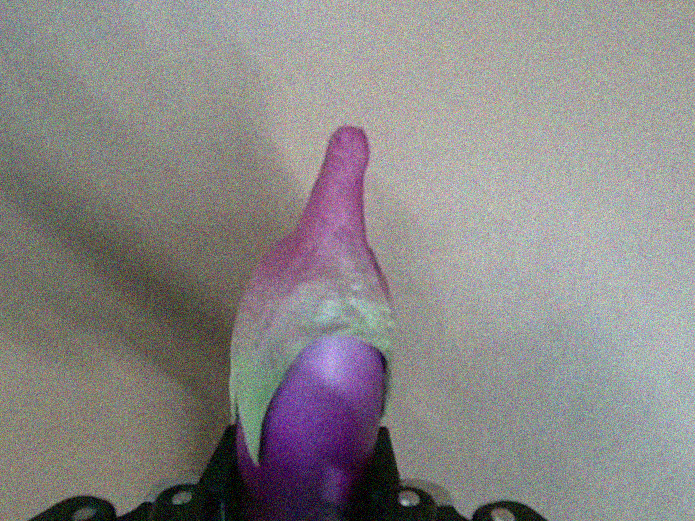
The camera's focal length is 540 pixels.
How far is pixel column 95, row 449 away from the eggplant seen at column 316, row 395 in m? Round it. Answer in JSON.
{"result_m": 0.13}

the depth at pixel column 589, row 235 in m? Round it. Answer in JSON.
{"result_m": 0.18}

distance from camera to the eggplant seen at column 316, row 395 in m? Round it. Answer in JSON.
{"result_m": 0.11}

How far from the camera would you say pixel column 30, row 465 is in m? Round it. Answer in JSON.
{"result_m": 0.19}

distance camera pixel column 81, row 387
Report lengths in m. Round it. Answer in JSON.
{"result_m": 0.18}

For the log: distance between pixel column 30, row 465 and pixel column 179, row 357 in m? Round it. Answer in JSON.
{"result_m": 0.07}

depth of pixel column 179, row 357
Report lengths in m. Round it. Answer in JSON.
{"result_m": 0.18}

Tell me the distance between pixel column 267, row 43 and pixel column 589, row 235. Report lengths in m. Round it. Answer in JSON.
{"result_m": 0.12}

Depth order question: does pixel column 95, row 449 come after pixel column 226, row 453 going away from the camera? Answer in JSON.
{"result": true}

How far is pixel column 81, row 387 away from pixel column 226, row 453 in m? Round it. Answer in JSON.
{"result_m": 0.08}

